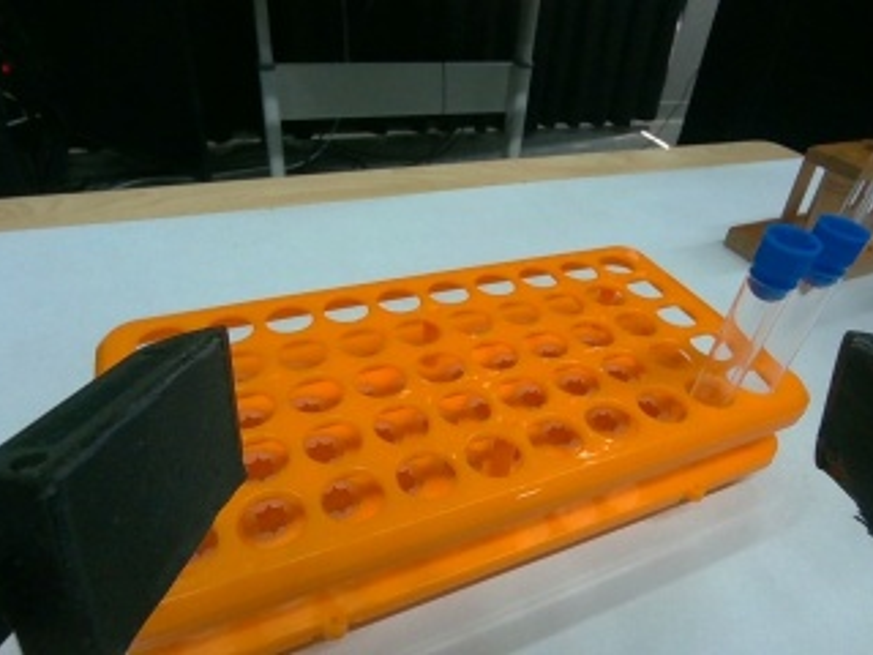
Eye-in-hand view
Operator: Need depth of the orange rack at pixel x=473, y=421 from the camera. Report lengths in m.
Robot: 0.201 m, roughly.
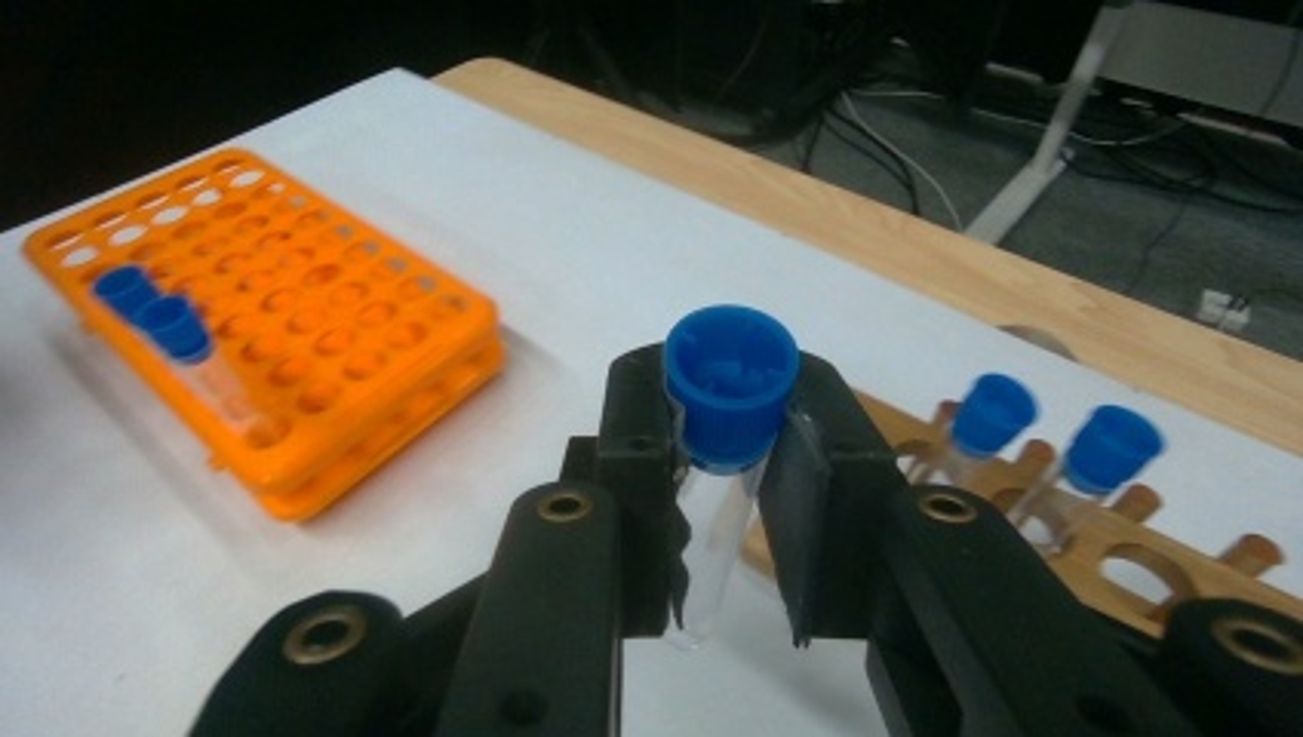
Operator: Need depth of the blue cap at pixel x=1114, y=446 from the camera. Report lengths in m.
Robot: 0.154 m, roughly.
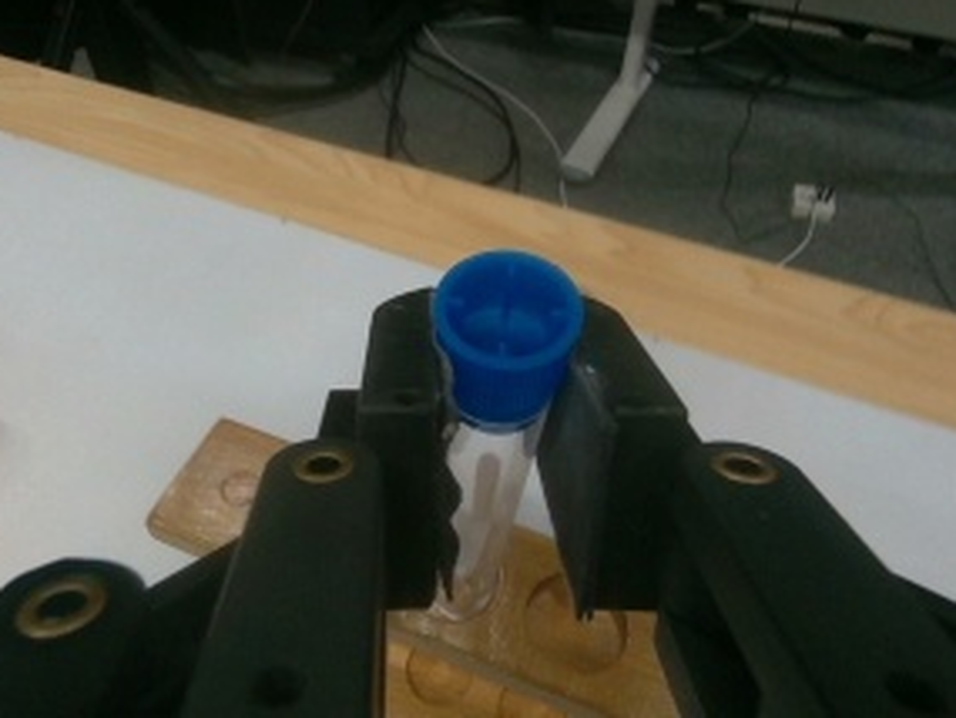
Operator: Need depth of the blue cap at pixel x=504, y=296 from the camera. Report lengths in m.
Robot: 0.090 m, roughly.
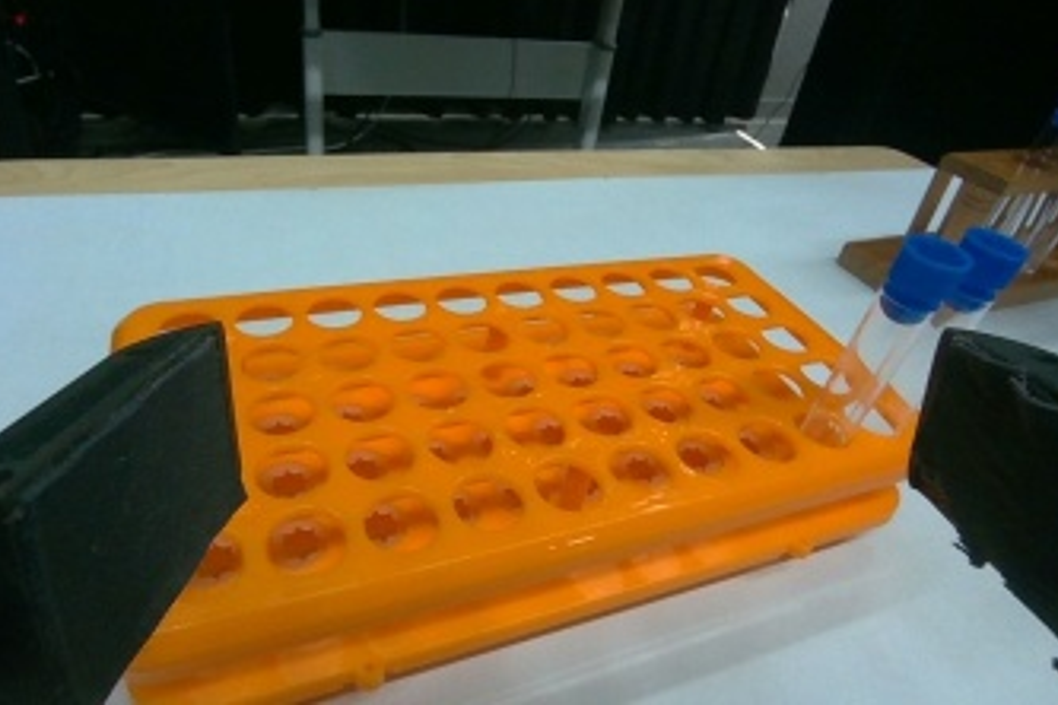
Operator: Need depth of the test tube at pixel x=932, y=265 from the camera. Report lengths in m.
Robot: 0.170 m, roughly.
